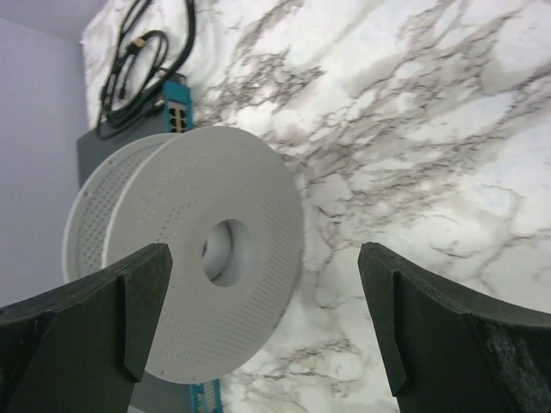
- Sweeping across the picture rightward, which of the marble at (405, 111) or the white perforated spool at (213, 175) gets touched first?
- The white perforated spool.
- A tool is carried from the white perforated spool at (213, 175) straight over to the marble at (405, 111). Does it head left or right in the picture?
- Right.
